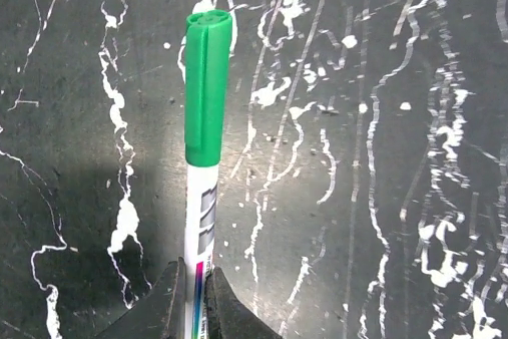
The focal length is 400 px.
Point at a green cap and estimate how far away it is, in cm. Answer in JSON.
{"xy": [209, 30], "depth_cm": 9.7}
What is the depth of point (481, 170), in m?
0.233
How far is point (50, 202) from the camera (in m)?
0.190
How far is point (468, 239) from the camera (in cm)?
23.6
